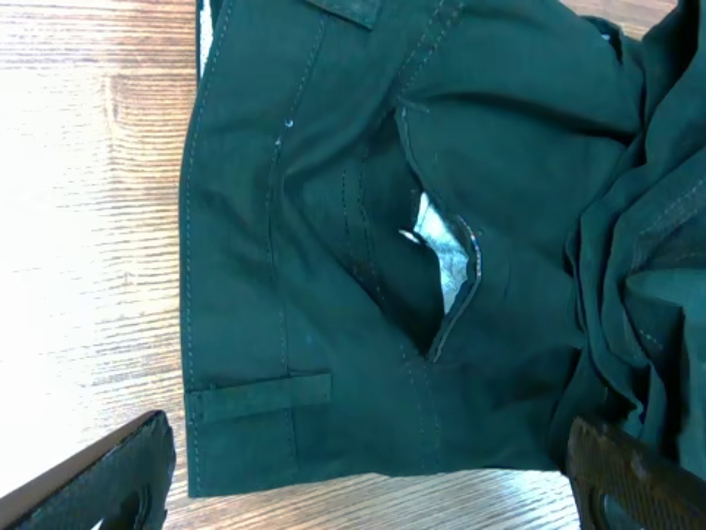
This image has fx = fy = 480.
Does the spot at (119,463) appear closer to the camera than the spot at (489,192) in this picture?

Yes.

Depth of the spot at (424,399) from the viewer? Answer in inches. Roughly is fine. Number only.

7

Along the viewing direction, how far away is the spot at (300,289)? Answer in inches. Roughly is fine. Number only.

7

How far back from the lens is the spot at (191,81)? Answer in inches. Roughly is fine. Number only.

8

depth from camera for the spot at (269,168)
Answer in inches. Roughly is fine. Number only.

7

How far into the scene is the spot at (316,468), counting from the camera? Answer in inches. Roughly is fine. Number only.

7

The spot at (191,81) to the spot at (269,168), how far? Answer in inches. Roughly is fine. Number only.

2

